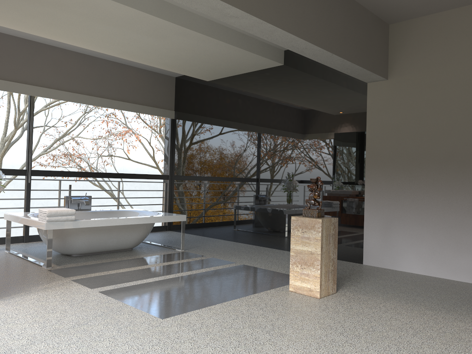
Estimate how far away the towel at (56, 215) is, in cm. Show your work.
Opposite edges: (38, 215), (75, 214)
True span ≈ 41.9 cm
Apparent span = √((75 − 38)² + (215 − 214)²) = 37 px
Focal length ≈ 410 px
Distance = focal length × true span ÷ apparent span = 410 × 41.9 ÷ 37 = 464.3 cm
